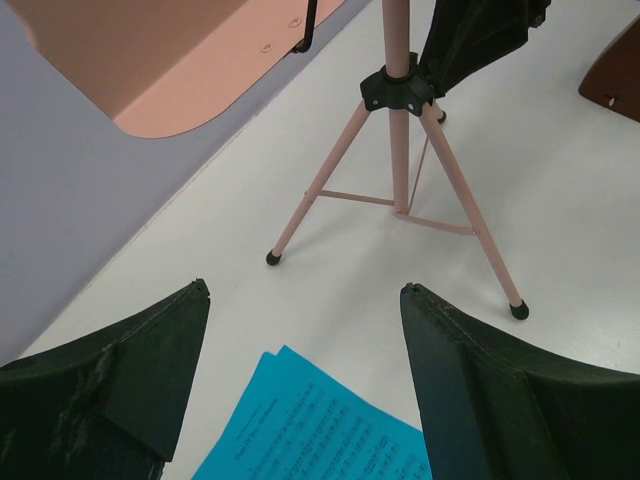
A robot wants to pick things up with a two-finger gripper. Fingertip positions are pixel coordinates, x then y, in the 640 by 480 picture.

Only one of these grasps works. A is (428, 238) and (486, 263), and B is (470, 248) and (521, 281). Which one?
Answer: B

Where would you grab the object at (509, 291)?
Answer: [[470, 249], [528, 284]]

